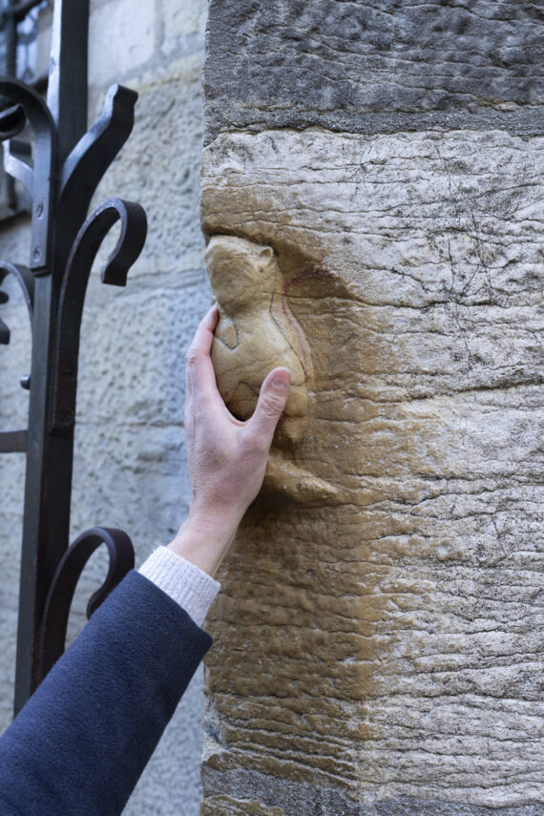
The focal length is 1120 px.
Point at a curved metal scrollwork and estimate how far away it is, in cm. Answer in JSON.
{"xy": [79, 288], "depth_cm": 103.4}
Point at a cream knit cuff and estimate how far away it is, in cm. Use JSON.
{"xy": [181, 582], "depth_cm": 82.0}
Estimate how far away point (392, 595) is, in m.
0.834
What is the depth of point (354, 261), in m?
0.842
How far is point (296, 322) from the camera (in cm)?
86.1
